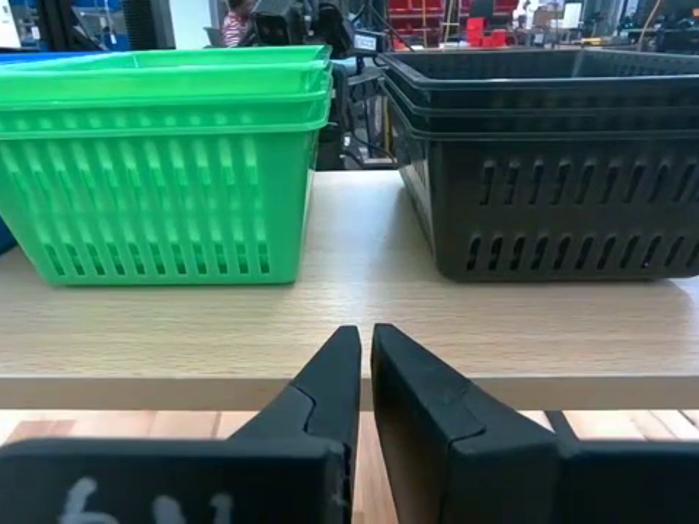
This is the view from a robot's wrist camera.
Who is nearer to the camera, the spot at pixel x=658, y=352 or the spot at pixel x=471, y=248? Answer in a sentence.
Looking at the spot at pixel x=658, y=352 and the spot at pixel x=471, y=248, the camera sits closer to the spot at pixel x=658, y=352.
please estimate depth for the spot at pixel x=271, y=165
Answer in centimetres. Answer in a sentence.
Along the camera's viewing axis, the spot at pixel x=271, y=165 is 17.5 cm out.
What's the camera's distance to the spot at pixel x=622, y=200 (centimetres)? Answer in a sentence.
The spot at pixel x=622, y=200 sits 19.4 cm from the camera.
Please report the distance between the lens and the spot at pixel x=236, y=352. Answer in centimetres. Answer in a sentence.
Looking through the camera, the spot at pixel x=236, y=352 is about 16.5 cm away.
Work out how far the spot at pixel x=492, y=162 is from the camera's viewpoint. Answer in centimetres. Answer in a sentence.
The depth of the spot at pixel x=492, y=162 is 18.2 cm.
Work out how far the spot at pixel x=236, y=352 is from the spot at pixel x=471, y=248. Answer in centimetres. Answer in a sentence.
Going straight from the spot at pixel x=236, y=352 to the spot at pixel x=471, y=248 covers 10.8 cm.
